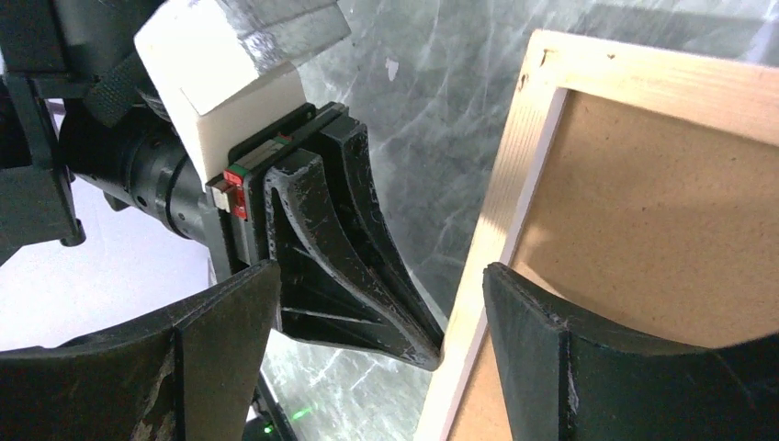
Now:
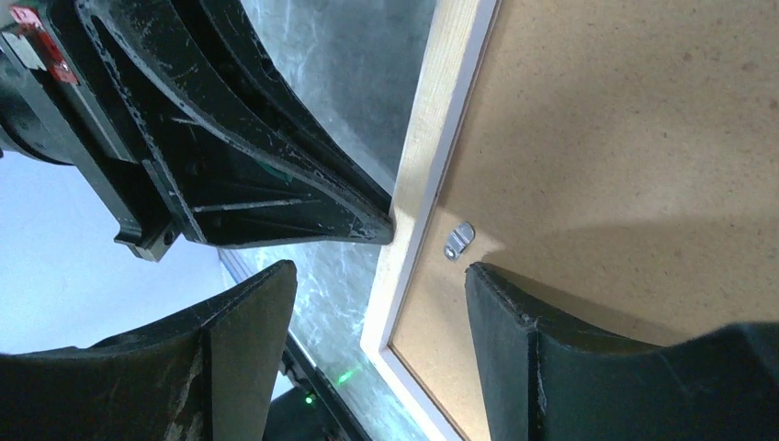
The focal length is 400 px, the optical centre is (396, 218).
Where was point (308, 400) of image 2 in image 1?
[266, 429]
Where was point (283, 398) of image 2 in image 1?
[247, 424]
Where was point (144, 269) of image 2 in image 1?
[144, 295]
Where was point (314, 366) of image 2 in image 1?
[276, 402]
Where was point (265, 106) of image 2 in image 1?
moved
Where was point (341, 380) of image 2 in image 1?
[294, 417]
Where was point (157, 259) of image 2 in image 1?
hidden
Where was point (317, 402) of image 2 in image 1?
[273, 433]
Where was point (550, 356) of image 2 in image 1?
on the gripper
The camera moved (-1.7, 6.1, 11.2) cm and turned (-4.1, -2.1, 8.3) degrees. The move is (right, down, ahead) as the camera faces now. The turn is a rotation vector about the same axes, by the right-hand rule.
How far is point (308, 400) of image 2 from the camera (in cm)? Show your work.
Same point in image 1: (266, 429)
Lens distortion: small
Corrected for the turn = (266, 429) rotated by (4.1, 2.1, -8.3) degrees = (314, 407)
Disparity in y = 407 − 400 = 7 px, too small to triangulate
Estimated depth ≈ 39.0 cm
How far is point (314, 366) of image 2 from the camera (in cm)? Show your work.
Same point in image 1: (276, 402)
Lens distortion: small
Corrected for the turn = (276, 402) rotated by (4.1, 2.1, -8.3) degrees = (320, 381)
Disparity in y = 381 − 366 = 15 px
Pixels from centre = 381 − 218 = 163 px
Depth = (focal length × move down − pixels from centre × move ahead) ÷ disparity = (400 × 6.1 − 163 × 11.2) ÷ 15 = (2440 − 1825.6) ÷ 15 = 614.4 ÷ 15 = 41.0 cm
